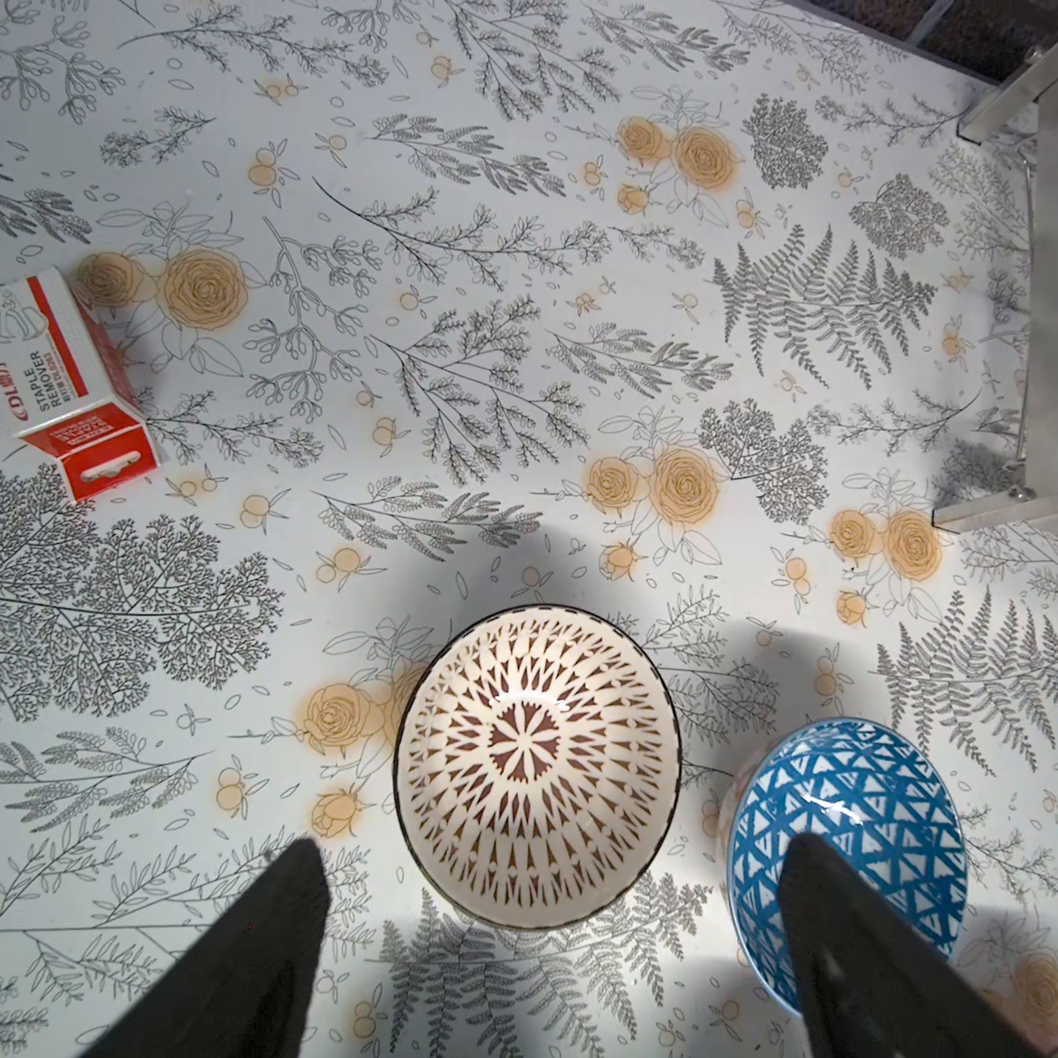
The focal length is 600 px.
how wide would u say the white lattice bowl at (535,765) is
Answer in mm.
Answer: 114mm
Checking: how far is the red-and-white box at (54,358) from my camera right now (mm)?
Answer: 243mm
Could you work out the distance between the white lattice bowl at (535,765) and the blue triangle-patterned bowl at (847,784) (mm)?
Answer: 161mm
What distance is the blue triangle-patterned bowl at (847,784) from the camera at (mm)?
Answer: 302mm
